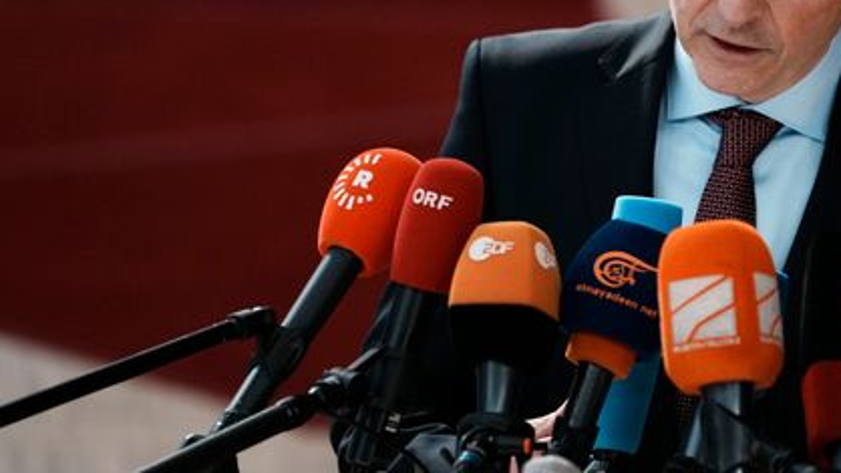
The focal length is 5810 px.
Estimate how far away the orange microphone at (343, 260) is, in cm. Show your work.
Edge pixels: (385, 148), (254, 414)
True span across the view ≈ 20.0 cm
Span in pixels = sqrt((385 - 254)^2 + (414 - 148)^2) = 297 px
Distance = focal length * true span / span in pixels = 5810 * 20.0 / 297 = 391.2 cm
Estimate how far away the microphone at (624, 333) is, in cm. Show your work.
Edge pixels: (603, 223), (582, 469)
True span across the view ≈ 16.4 cm
Span in pixels = sqrt((603 - 582)^2 + (469 - 223)^2) = 247 px
Distance = focal length * true span / span in pixels = 5810 * 16.4 / 247 = 385.8 cm
